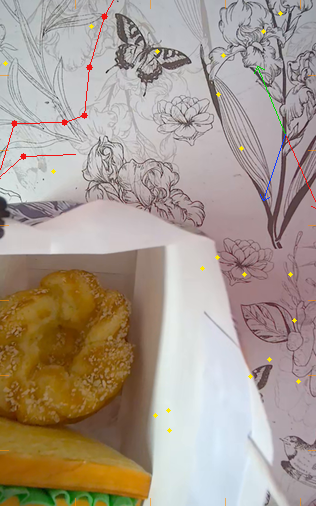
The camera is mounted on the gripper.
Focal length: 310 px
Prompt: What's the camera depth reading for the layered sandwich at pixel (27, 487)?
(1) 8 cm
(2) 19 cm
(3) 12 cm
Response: (2)

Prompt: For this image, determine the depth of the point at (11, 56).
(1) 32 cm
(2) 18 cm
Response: (1)

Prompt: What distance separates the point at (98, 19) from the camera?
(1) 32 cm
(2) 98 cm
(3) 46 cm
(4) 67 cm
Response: (1)

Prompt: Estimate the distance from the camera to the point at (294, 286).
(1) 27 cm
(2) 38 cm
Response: (2)

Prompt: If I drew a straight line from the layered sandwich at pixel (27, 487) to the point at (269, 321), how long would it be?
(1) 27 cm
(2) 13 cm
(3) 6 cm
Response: (1)

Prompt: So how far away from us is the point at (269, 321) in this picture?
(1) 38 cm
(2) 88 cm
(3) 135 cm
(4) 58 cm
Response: (1)

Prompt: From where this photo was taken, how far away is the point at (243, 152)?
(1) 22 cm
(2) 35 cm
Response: (2)

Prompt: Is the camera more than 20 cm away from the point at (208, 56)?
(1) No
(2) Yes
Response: (2)

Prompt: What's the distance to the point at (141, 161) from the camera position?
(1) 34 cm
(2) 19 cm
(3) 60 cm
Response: (1)

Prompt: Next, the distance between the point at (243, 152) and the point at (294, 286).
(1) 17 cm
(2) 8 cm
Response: (1)

